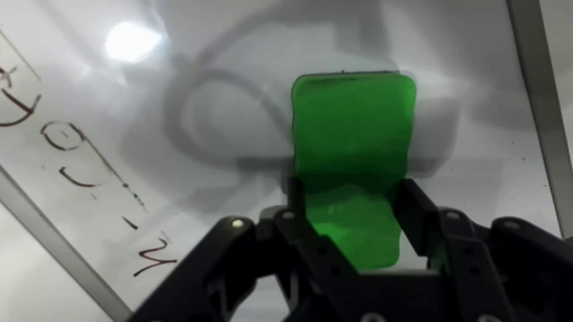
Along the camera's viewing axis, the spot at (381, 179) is 165 millimetres out.
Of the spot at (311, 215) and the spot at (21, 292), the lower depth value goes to the spot at (311, 215).
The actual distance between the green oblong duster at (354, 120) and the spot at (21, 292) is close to 222 millimetres.
